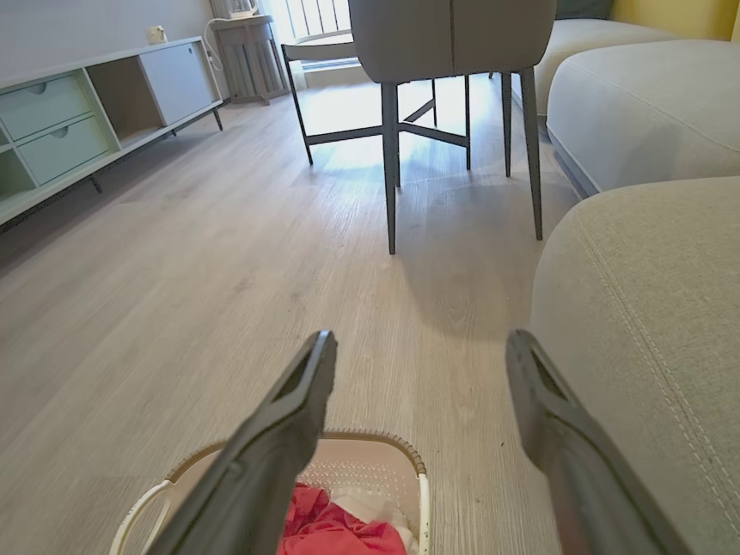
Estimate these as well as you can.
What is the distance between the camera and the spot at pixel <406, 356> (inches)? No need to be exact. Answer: about 31 inches
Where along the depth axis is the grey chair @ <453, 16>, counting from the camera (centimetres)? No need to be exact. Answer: about 80 centimetres
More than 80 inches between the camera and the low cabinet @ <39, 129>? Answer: no
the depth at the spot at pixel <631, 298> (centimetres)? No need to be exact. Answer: about 31 centimetres
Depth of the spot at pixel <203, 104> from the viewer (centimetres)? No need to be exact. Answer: about 239 centimetres
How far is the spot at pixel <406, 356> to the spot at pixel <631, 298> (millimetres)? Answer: about 507 millimetres
